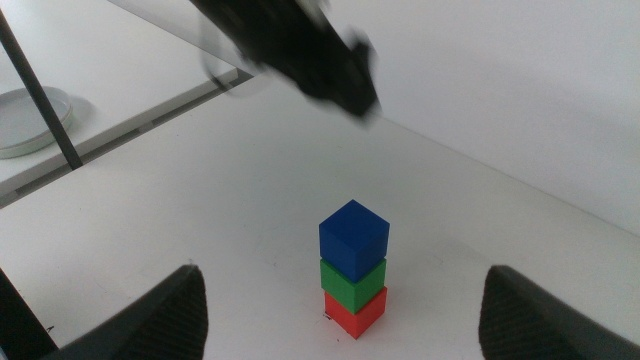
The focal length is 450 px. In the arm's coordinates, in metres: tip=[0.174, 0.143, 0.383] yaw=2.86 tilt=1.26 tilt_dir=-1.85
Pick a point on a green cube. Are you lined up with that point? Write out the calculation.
Green cube: at (352, 293)
Spot straight below the gripper: below the image
Error right in the image ≈ 0.023 m
Error up in the image ≈ 0.212 m
Image right, in the arm's axes = (cos(yaw), sin(yaw)) = (cos(2.86), sin(2.86)) = (-0.961, 0.278)
Image up, in the arm's axes = (-sin(yaw), cos(yaw)) = (-0.278, -0.961)
Move = error right · image right + error up · image up = 0.023 · (-0.961, 0.278) + 0.212 · (-0.278, -0.961) = (-0.081, -0.197) m
Goal = tip + move = (0.174, 0.143) + (-0.081, -0.197) = (0.093, -0.054) m
Length of the move = √((-0.081)² + (-0.197)²) = 0.213 m
Lined up (within 0.02 m)? 0.213 ≥ 0.02, so no
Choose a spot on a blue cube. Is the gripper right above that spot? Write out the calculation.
Blue cube: at (354, 230)
Spot straight below the gripper: below the image
Error right in the image ≈ 0.025 m
Error up in the image ≈ 0.232 m
Image right, in the arm's axes = (cos(yaw), sin(yaw)) = (cos(2.86), sin(2.86)) = (-0.961, 0.278)
Image up, in the arm's axes = (-sin(yaw), cos(yaw)) = (-0.278, -0.961)
Move = error right · image right + error up · image up = 0.025 · (-0.961, 0.278) + 0.232 · (-0.278, -0.961) = (-0.089, -0.216) m
Goal = tip + move = (0.174, 0.143) + (-0.089, -0.216) = (0.085, -0.073) m
Length of the move = √((-0.089)² + (-0.216)²) = 0.234 m
Lined up (within 0.02 m)? 0.234 ≥ 0.02, so no
